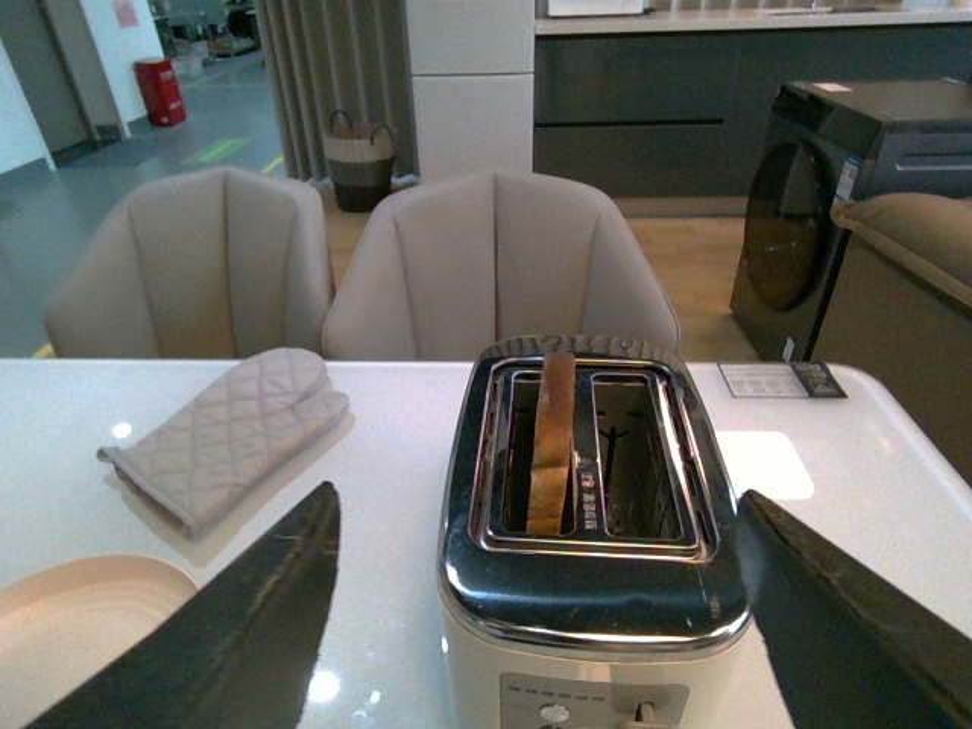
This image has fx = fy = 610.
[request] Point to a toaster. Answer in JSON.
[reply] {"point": [591, 606]}
